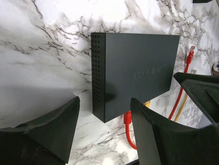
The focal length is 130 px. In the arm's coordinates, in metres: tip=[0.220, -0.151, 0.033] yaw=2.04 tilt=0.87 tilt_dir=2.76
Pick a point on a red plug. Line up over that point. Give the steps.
Red plug: at (127, 118)
Going straight down, the gripper lands at: (104, 101)
Error right in the picture ≈ 0.050 m
Error up in the picture ≈ -0.048 m
Picture right, in the arm's axes = (cos(yaw), sin(yaw)) = (cos(2.04), sin(2.04)) = (-0.452, 0.892)
Picture up, in the arm's axes = (-sin(yaw), cos(yaw)) = (-0.892, -0.452)
Move = error right × picture right + error up × picture up = 0.050 × (-0.452, 0.892) + (-0.048) × (-0.892, -0.452) = (0.020, 0.066) m
Goal = tip + move = (0.220, -0.151) + (0.020, 0.066) = (0.240, -0.085) m
Length of the move = √(0.020² + 0.066²) = 0.069 m
Already lined up (within 0.02 m)? 0.069 ≥ 0.02, so no
